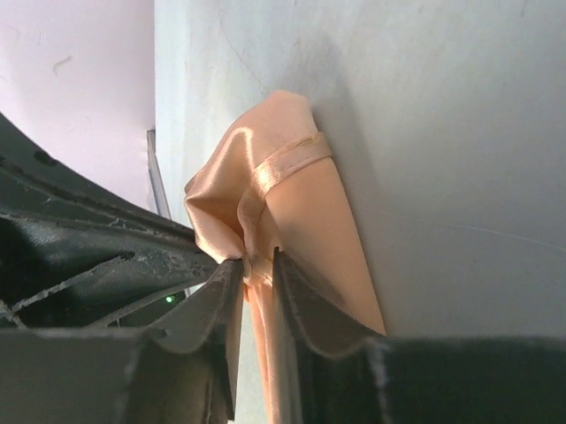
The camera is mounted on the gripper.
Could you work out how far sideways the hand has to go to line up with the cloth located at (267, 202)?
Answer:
Right: 0.3 cm.
